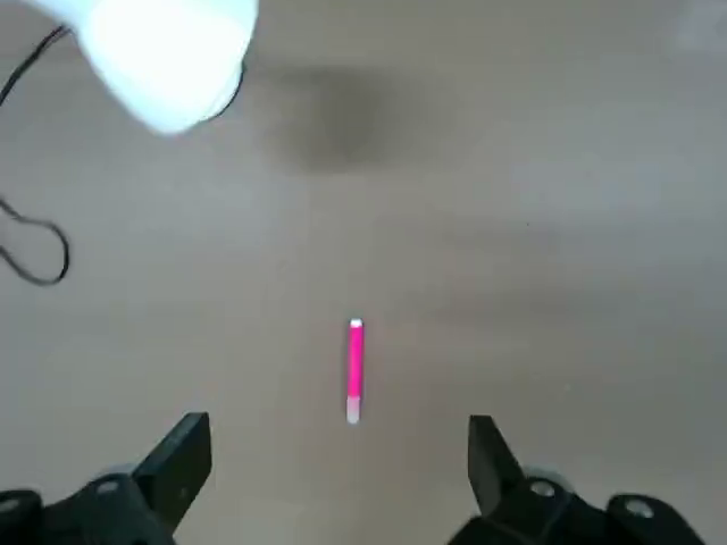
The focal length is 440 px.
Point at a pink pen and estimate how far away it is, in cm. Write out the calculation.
Location: (356, 368)
Edges: (353, 424), (356, 318)
Apparent size = √((356 - 353)² + (424 - 318)²) = 106 px
Real size ≈ 13.8 cm
Depth = focal length × real size / apparent size = 440 × 13.8 / 106 = 57.3 cm
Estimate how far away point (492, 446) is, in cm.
11.6
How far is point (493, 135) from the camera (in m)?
0.517
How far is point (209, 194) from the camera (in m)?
0.525
